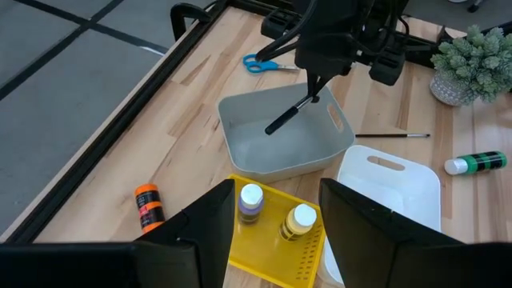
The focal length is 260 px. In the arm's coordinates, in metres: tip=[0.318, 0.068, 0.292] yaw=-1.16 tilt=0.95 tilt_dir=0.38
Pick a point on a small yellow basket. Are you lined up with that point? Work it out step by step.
Small yellow basket: at (280, 260)
Where the gripper would land if lowered vertically: (258, 276)
Offset right in the image ≈ 0.034 m
Offset up in the image ≈ 0.029 m
Image right, in the arm's axes = (cos(yaw), sin(yaw)) = (cos(-1.16), sin(-1.16)) = (0.399, -0.917)
Image up, in the arm's axes = (-sin(yaw), cos(yaw)) = (0.917, 0.399)
Move = offset right × image right + offset up × image up = 0.034 × (0.399, -0.917) + 0.029 × (0.917, 0.399) = (0.040, -0.020) m
Target = tip + move = (0.318, 0.068) + (0.040, -0.020) = (0.358, 0.048) m
Length of the move = √(0.040² + (-0.020)²) = 0.045 m
Lined up (within 0.02 m)? 0.045 ≥ 0.02, so no
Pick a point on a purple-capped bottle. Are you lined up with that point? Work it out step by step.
Purple-capped bottle: at (251, 194)
Where the gripper would land if lowered vertically: (258, 276)
Offset right in the image ≈ -0.010 m
Offset up in the image ≈ 0.084 m
Image right, in the arm's axes = (cos(yaw), sin(yaw)) = (cos(-1.16), sin(-1.16)) = (0.399, -0.917)
Image up, in the arm's axes = (-sin(yaw), cos(yaw)) = (0.917, 0.399)
Move = offset right × image right + offset up × image up = -0.010 × (0.399, -0.917) + 0.084 × (0.917, 0.399) = (0.073, 0.043) m
Target = tip + move = (0.318, 0.068) + (0.073, 0.043) = (0.391, 0.111) m
Length of the move = √(0.073² + 0.043²) = 0.085 m
Lined up (within 0.02 m)? 0.085 ≥ 0.02, so no
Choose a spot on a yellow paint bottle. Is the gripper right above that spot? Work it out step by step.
Yellow paint bottle: at (301, 218)
Where the gripper would land if lowered vertically: (258, 276)
Offset right in the image ≈ 0.049 m
Offset up in the image ≈ 0.056 m
Image right, in the arm's axes = (cos(yaw), sin(yaw)) = (cos(-1.16), sin(-1.16)) = (0.399, -0.917)
Image up, in the arm's axes = (-sin(yaw), cos(yaw)) = (0.917, 0.399)
Move = offset right × image right + offset up × image up = 0.049 × (0.399, -0.917) + 0.056 × (0.917, 0.399) = (0.071, -0.023) m
Target = tip + move = (0.318, 0.068) + (0.071, -0.023) = (0.389, 0.045) m
Length of the move = √(0.071² + (-0.023)²) = 0.075 m
Lined up (within 0.02 m)? 0.075 ≥ 0.02, so no
